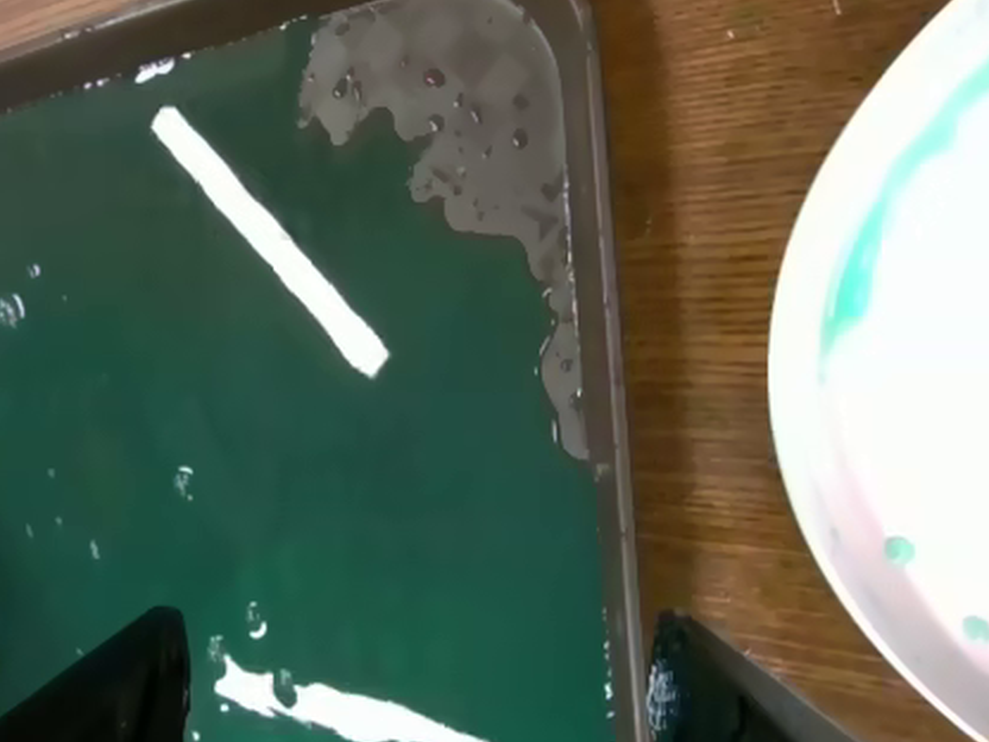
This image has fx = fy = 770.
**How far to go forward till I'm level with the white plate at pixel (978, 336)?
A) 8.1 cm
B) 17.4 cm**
A

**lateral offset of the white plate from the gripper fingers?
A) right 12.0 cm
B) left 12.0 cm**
A

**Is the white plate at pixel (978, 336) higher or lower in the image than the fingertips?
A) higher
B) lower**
A

